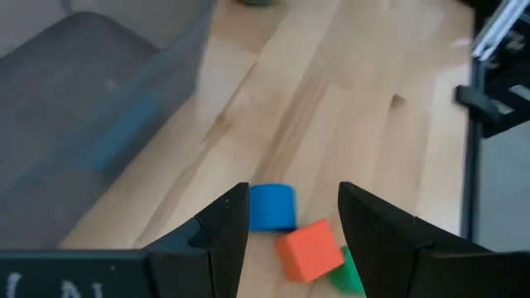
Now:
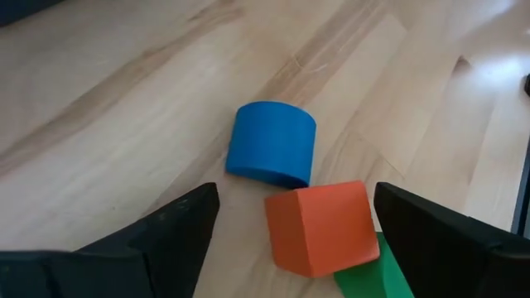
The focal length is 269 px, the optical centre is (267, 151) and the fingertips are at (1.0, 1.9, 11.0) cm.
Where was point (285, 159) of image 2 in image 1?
[278, 217]
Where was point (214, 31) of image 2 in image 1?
[218, 143]
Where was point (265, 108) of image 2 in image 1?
[258, 190]
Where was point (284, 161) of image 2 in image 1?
[278, 219]
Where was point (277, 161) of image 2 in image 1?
[274, 220]
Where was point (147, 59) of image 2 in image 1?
[183, 177]
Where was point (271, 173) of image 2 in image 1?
[273, 228]
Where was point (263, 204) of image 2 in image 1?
[273, 245]
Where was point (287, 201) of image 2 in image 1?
[284, 242]
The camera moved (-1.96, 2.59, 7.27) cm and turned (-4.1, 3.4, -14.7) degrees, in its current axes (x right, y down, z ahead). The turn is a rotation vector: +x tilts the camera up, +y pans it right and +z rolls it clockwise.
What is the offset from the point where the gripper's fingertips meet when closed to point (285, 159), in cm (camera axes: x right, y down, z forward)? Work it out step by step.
Match in image 1: (278, 217)
Lens distortion: small
Corrected for the turn = (278, 217) rotated by (4.1, -3.4, 14.7) degrees = (248, 196)
Parallax in x = 248 - 285 = -37 px
Pixels from centre = 248 - 267 = -19 px
Depth = (focal length * move right - pixels from centre * move ahead) / parallax = (269 * (-1.96) - (-19) * 7.27) / (-37) = (-527.24 - (-138.13)) / (-37) = -389.11 / (-37) = 10.5 cm
Right of the camera = (x - centre x) * depth / focal length = (285 - 267) * 10.5 / 269 = 0.7 cm
Down from the camera = (y - centre y) * depth / focal length = (159 - 151) * 10.5 / 269 = 0.3 cm
Offset = (right, down, depth) - fingertips = (0.7, 0.3, 10.5) - (1.0, 1.9, 11.0) = (-0.3, -1.6, -0.5) cm
Between the fingers? maybe
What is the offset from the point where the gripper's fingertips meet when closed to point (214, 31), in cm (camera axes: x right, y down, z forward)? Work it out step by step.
Match in image 1: (218, 143)
Lens distortion: small
Corrected for the turn = (218, 143) rotated by (4.1, -3.4, 14.7) degrees = (207, 109)
Parallax in y = 109 - 31 = 78 px
Pixels from centre = 109 - 151 = -42 px
Depth = (focal length * move down - pixels from centre * move ahead) / parallax = (269 * 2.59 - (-42) * 7.27) / 78 = (696.71 - (-305.34)) / 78 = 1002.05 / 78 = 12.8 cm
Right of the camera = (x - centre x) * depth / focal length = (214 - 267) * 12.8 / 269 = -2.5 cm
Down from the camera = (y - centre y) * depth / focal length = (31 - 151) * 12.8 / 269 = -5.7 cm
Offset = (right, down, depth) - fingertips = (-2.5, -5.7, 12.8) - (1.0, 1.9, 11.0) = (-3.5, -7.6, 1.8) cm
Between the fingers? no
